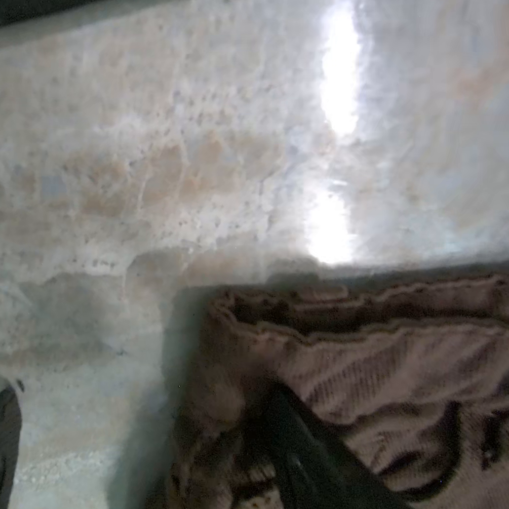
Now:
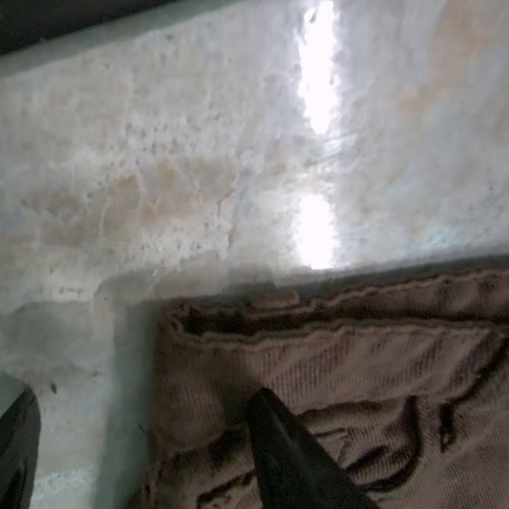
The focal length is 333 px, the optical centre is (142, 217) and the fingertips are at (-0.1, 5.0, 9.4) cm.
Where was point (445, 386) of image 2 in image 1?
[492, 393]
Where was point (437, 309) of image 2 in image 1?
[488, 311]
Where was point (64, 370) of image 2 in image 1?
[91, 346]
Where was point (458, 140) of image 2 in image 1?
out of view
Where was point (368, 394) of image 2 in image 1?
[411, 394]
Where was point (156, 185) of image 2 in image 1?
[199, 157]
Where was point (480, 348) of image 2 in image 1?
out of view
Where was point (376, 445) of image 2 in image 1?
[409, 450]
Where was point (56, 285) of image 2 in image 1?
[89, 256]
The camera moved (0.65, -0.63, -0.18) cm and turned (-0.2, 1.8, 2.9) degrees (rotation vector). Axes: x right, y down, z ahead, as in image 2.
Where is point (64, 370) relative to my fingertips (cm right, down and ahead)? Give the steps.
In image 1: (91, 346)
Lens distortion: small
Corrected for the turn = (91, 346) rotated by (0.2, -1.8, -2.9) degrees = (87, 348)
Shift in x = 87 − 64 = 23 px
Pixels from centre = 87 − 142 = -55 px
Depth = (focal length × move right − pixels from centre × move ahead) / shift = (333 × 0.65 − (-55) × (-0.18)) / 23 = (216.45 − 9.9) / 23 = 206.55 / 23 = 9.0 cm
Right of the camera ≈ -2.1 cm
Down from the camera ≈ 3.9 cm
Offset = (right, down, depth) − fingertips = (-2.1, 3.9, 9.0) − (-0.1, 5.0, 9.4) = (-2.0, -1.1, -0.4) cm
Would the fingertips close on that exact spot? maybe
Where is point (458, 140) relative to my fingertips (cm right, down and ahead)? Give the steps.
In image 1: out of view, so can't triangulate
Depth ≈ 8.2 cm
Right of the camera = (x − centre x) × depth / focal length = (458 − 142) × 8.2 / 333 = 7.8 cm
Down from the camera = (y − centre y) × depth / focal length = (140 − 217) × 8.2 / 333 = -1.9 cm
Offset = (right, down, depth) − fingertips = (7.8, -1.9, 8.2) − (-0.1, 5.0, 9.4) = (7.9, -6.9, -1.2) cm
Would the fingertips close on that exact spot? no
